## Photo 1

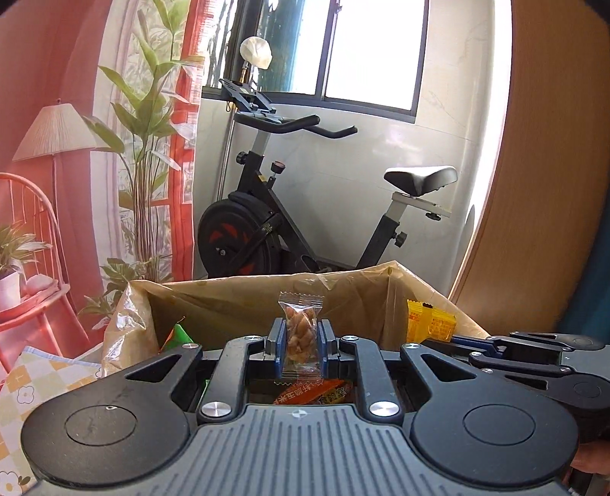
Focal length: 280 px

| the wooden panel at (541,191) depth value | 0.383m |
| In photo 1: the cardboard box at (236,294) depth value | 0.255m |
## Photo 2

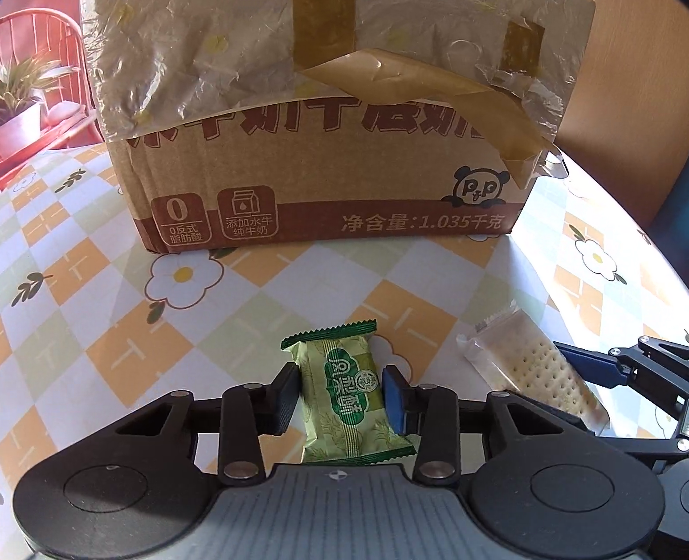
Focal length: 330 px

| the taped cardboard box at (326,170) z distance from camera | 0.179m |
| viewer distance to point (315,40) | 0.120m |
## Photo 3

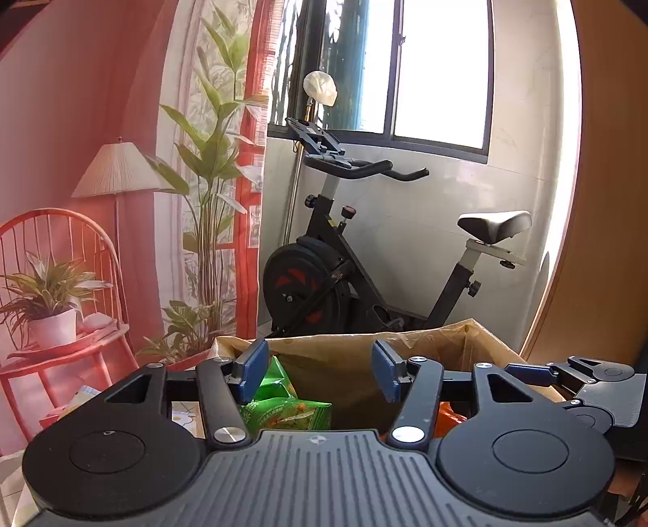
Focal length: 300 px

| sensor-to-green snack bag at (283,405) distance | 0.187m |
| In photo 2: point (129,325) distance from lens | 0.169m |
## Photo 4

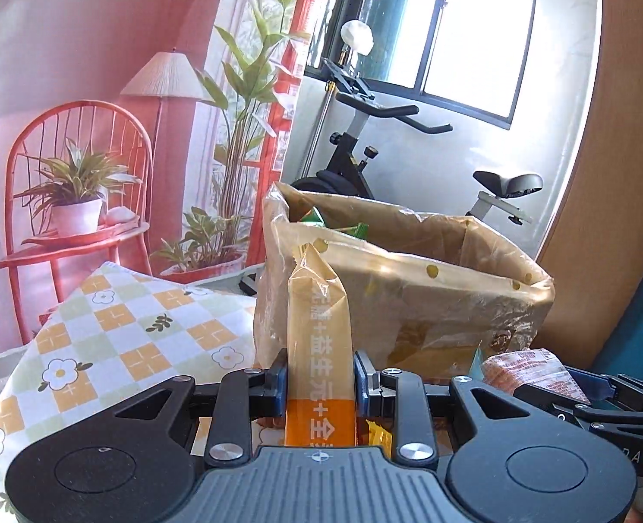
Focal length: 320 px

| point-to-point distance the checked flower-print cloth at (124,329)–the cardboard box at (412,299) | 0.374m |
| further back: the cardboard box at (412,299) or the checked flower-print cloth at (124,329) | the checked flower-print cloth |
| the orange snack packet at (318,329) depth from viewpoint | 0.123m |
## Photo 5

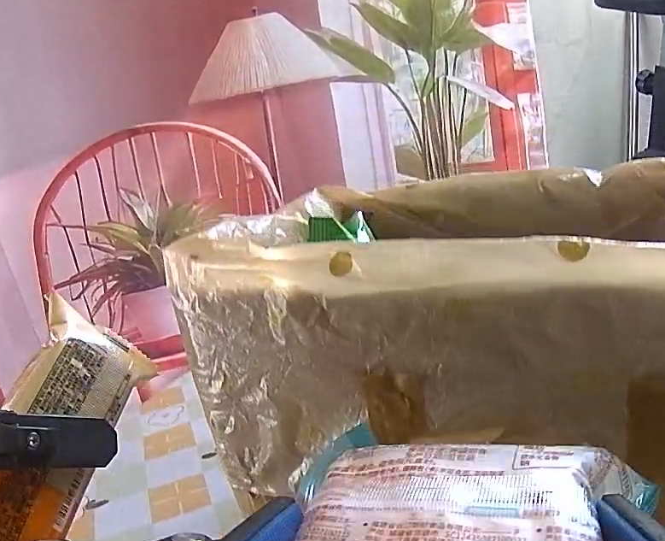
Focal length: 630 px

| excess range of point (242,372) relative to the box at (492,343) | 0.067m |
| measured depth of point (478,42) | 0.966m |
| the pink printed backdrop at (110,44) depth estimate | 0.823m |
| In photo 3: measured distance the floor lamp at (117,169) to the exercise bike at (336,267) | 0.775m |
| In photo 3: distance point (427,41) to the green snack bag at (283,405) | 1.464m |
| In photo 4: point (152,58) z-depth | 0.558m |
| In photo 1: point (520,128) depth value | 0.373m |
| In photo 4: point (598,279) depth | 0.494m |
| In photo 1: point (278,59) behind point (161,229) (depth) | 0.404m |
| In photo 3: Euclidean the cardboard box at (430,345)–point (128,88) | 0.729m |
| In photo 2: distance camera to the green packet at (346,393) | 0.132m |
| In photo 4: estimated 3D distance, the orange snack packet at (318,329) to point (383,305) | 0.116m |
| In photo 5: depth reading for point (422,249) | 0.220m |
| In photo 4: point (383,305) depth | 0.229m |
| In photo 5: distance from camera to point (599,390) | 0.206m |
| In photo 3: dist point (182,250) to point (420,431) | 0.801m |
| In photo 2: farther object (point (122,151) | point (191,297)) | point (191,297) |
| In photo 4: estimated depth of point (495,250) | 0.360m |
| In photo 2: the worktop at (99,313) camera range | 0.171m |
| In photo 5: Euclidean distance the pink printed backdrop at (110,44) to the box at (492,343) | 0.791m |
